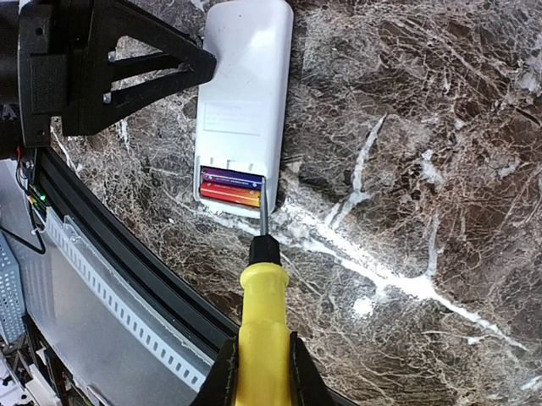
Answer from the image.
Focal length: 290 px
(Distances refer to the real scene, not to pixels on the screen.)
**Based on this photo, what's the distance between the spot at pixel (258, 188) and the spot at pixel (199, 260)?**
86 mm

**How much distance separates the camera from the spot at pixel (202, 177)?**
181 mm

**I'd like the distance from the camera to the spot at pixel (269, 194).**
167 mm

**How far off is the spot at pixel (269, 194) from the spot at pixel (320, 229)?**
37 mm

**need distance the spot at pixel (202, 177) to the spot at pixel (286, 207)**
56 mm

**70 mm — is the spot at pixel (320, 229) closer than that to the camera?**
No

